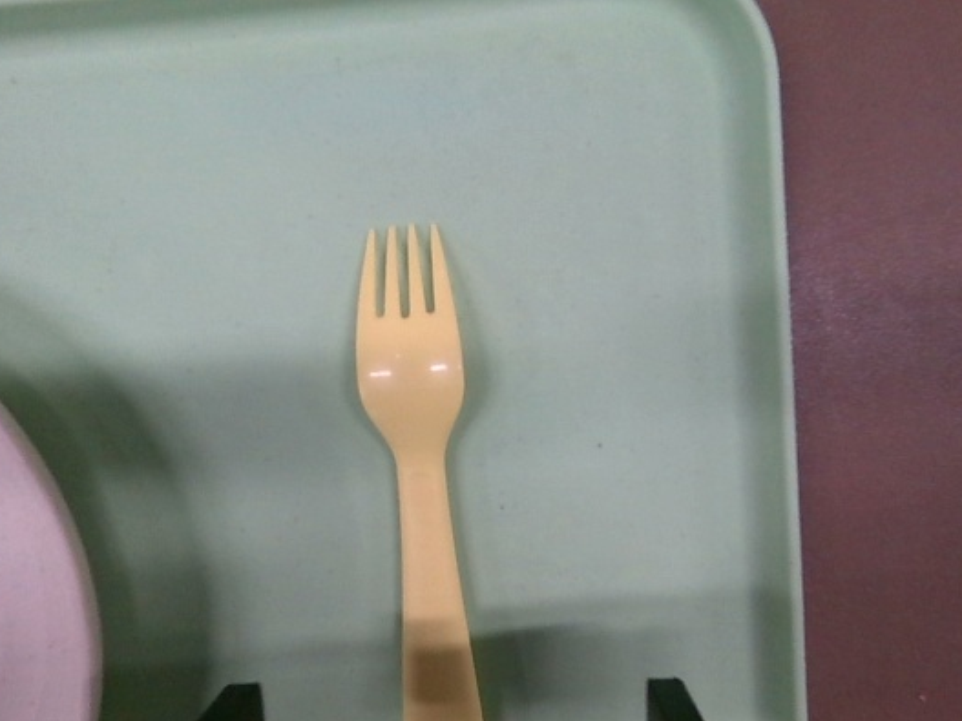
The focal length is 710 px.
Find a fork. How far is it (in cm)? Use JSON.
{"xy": [411, 376], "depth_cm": 16.7}
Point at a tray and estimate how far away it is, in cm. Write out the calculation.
Position in the image: (156, 179)
Opposite edges: (30, 435), (793, 435)
Span in the image = 793 - 30 = 763 px
Actual span ≈ 18.9 cm
Depth = focal length * actual span / span in the image = 710 * 18.9 / 763 = 17.6 cm
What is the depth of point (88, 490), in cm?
17.6
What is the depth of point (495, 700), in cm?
18.1
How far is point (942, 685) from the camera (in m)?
0.182
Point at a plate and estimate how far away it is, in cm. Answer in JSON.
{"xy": [6, 619], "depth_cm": 17.6}
